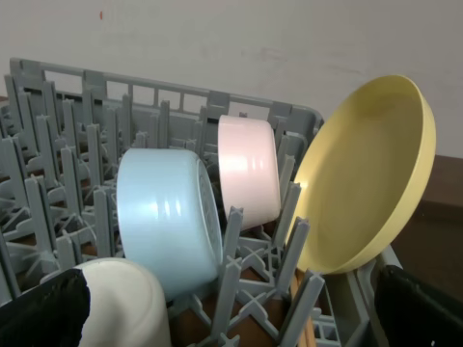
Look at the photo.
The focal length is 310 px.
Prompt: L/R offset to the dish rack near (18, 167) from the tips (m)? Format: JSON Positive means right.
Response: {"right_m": -0.204}

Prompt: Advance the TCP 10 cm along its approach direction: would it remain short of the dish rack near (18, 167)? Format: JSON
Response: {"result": true}

